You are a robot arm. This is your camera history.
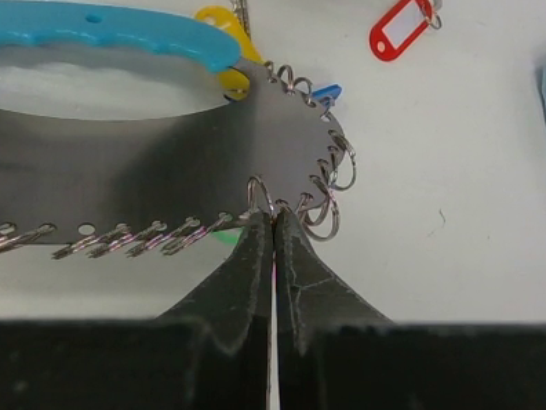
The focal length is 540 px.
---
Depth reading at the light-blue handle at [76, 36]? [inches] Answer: 7.7 inches.
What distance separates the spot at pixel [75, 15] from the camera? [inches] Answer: 7.8 inches.
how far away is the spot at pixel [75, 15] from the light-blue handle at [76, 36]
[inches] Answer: 0.4 inches.
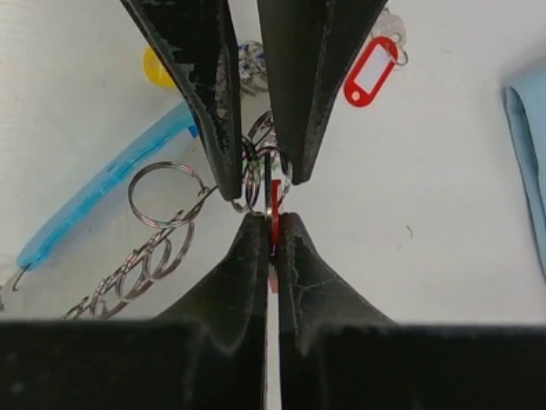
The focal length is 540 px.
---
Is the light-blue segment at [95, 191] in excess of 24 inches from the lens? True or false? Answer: False.
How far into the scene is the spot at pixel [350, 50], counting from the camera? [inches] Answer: 4.4 inches.
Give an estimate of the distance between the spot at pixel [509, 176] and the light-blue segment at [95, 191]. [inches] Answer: 11.2 inches.
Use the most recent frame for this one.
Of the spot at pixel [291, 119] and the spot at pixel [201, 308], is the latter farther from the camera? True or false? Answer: False.
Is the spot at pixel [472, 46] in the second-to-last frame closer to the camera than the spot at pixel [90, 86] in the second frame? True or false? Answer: False.
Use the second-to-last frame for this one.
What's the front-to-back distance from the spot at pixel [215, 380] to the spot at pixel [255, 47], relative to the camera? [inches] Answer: 8.3 inches.
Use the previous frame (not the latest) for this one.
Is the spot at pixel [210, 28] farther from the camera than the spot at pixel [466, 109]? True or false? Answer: False.
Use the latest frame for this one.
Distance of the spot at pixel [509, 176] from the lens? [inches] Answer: 15.2 inches.
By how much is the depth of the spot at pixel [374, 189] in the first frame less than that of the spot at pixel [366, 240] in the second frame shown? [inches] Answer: 2.0 inches.
